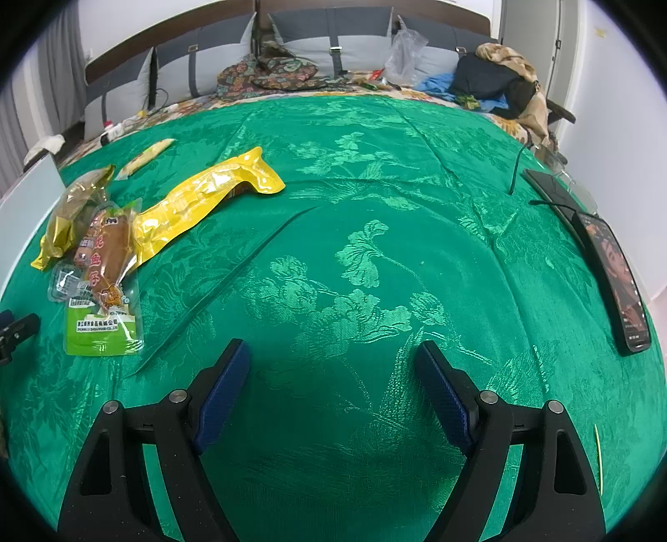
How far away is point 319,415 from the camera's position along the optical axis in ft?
0.340

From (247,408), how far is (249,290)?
0.067 meters

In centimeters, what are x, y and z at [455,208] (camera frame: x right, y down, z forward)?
(10.4, -5.6, 19.2)

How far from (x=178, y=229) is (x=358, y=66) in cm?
119.4

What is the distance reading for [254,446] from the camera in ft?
0.306

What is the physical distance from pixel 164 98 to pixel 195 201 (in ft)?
4.383

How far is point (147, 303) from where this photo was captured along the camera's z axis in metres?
0.138

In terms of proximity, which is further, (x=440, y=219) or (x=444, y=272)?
(x=440, y=219)

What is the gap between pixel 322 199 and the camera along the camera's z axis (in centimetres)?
19.6

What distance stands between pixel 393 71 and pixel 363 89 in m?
0.254

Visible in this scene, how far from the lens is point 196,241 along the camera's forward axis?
0.171 m

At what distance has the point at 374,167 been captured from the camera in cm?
23.1

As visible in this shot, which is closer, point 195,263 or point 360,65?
point 195,263

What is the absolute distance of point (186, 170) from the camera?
0.249 m

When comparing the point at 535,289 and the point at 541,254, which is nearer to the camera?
the point at 535,289

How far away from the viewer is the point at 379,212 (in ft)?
0.613

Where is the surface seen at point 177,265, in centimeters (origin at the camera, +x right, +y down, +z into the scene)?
(-10.7, -0.8, 15.8)

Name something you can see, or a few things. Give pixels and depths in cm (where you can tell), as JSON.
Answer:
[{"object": "thin pale stick pack", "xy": [146, 159], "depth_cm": 27.5}, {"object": "fish-roe pack", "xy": [109, 292], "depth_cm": 11.9}, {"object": "toothpick", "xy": [599, 459]}, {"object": "plastic bag", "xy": [402, 54]}, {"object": "long yellow pack", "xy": [200, 204], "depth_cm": 18.2}, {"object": "gold pack", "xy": [67, 213]}]
